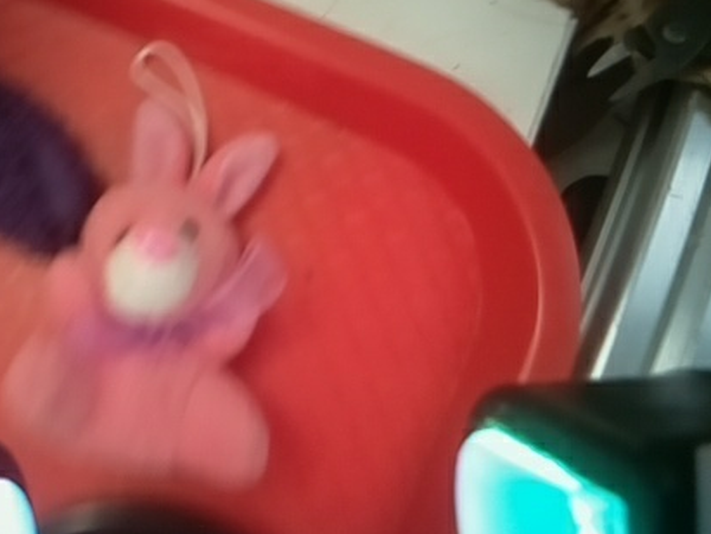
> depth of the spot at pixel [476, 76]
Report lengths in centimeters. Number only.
16.9
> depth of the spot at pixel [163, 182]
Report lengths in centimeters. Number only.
12.6
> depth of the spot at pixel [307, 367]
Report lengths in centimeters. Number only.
14.3
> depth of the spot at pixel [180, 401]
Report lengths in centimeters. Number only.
11.2
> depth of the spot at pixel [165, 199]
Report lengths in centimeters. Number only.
11.9
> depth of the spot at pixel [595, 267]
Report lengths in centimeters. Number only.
15.5
